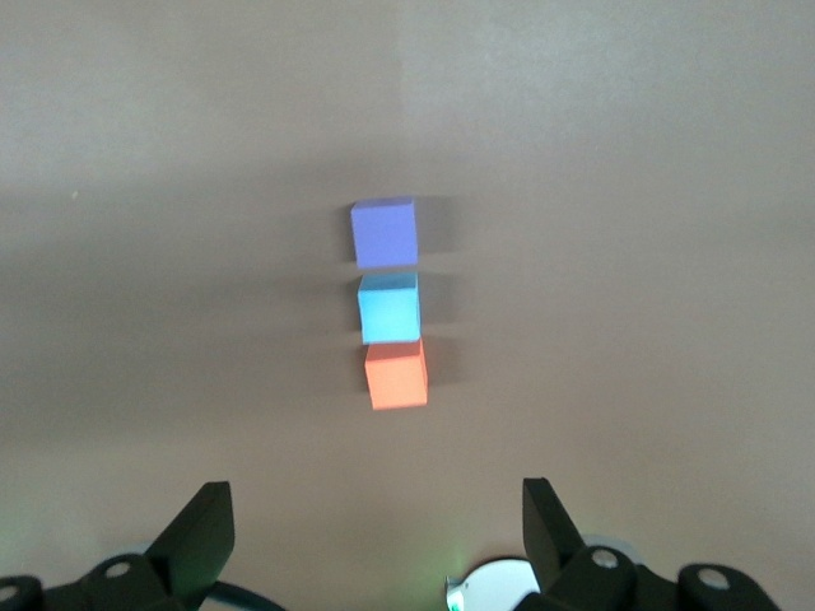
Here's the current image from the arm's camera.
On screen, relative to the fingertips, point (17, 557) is lower.
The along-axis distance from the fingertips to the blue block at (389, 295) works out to 361 mm.
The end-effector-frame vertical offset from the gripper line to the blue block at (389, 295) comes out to 30 mm up.
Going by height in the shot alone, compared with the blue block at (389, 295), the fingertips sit lower.
